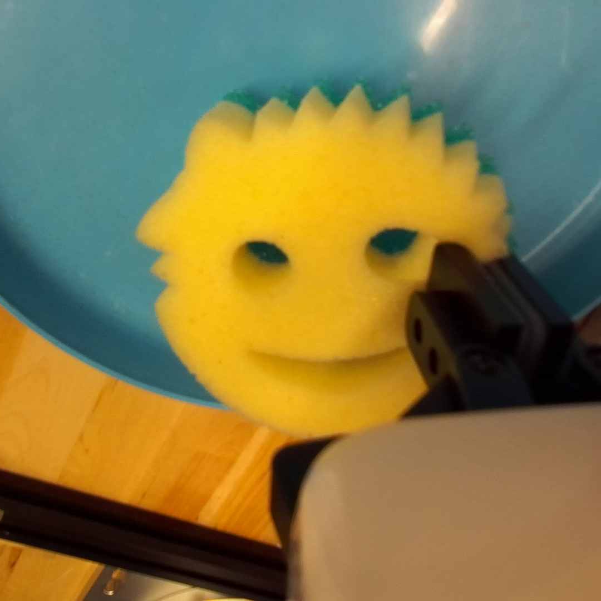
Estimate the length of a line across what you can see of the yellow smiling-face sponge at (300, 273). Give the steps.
Actual size: about 9.8 cm
Edge pixels: (223, 402), (407, 96)
Size in the image = sqrt((407 - 223)^2 + (402 - 96)^2) = 357 px
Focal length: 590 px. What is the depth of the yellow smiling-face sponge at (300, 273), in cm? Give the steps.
Depth = focal length * actual size / size in the image = 590 * 9.8 / 357 = 16.2 cm
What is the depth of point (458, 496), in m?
0.068
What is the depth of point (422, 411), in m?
0.107
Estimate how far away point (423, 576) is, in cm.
6.2
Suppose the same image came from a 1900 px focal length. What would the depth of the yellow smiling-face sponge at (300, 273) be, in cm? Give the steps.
Depth = focal length * actual size / size in the image = 1900 * 9.8 / 357 = 52.2 cm
